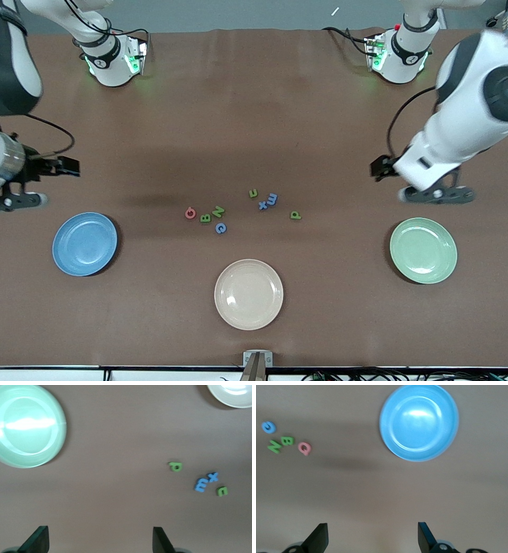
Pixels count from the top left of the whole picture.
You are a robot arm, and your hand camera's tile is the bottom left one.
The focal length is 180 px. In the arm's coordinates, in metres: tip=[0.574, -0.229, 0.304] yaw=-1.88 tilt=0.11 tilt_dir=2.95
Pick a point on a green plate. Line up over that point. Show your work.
Green plate: pixel (21, 424)
Spot straight below the gripper: (106, 469)
Offset right in the picture ≈ -0.208 m
Offset up in the picture ≈ 0.121 m
Picture right, in the arm's axes = (cos(yaw), sin(yaw)) = (cos(-1.88), sin(-1.88)) = (-0.304, -0.953)
Picture up, in the arm's axes = (-sin(yaw), cos(yaw)) = (0.953, -0.304)
Move = offset right * picture right + offset up * picture up = -0.208 * (-0.304, -0.953) + 0.121 * (0.953, -0.304) = (0.179, 0.161) m
New position = tip + move = (0.574, -0.229) + (0.179, 0.161) = (0.753, -0.068) m
Length of the move = sqrt(0.179^2 + 0.161^2) = 0.241 m
Lined up before the move (within 0.02 m)? 0.241 >= 0.02, so no
